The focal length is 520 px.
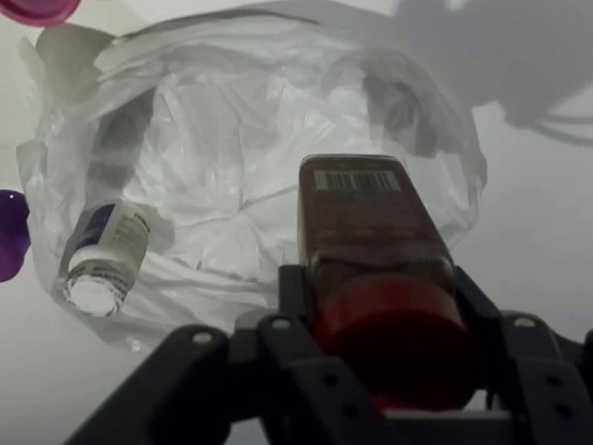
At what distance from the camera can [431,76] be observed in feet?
1.107

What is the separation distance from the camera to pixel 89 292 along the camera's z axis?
33.7cm

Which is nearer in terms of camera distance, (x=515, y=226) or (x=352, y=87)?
(x=352, y=87)

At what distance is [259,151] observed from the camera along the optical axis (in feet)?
1.187

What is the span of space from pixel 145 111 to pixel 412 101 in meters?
0.169

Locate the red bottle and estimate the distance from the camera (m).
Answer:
(367, 216), 0.178 m

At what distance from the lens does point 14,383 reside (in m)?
0.578

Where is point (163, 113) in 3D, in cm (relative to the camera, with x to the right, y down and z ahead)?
(-8.7, -7.2, 33.6)

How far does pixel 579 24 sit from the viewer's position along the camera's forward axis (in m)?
0.317

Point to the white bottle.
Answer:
[108, 255]

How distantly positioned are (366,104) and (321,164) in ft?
0.410

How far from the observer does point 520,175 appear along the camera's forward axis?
394 millimetres

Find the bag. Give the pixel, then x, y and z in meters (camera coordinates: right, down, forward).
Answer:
[233,153], at (-0.044, -0.049, 0.363)

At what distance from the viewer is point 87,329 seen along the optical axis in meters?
0.509

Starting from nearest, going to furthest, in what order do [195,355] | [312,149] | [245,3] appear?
[195,355], [245,3], [312,149]

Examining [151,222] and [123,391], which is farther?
[151,222]

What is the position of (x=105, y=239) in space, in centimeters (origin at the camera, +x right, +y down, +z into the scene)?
(-12.9, 1.1, 34.4)

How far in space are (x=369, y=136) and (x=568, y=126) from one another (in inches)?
5.59

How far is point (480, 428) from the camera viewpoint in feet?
0.311

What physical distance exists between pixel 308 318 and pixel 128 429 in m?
0.061
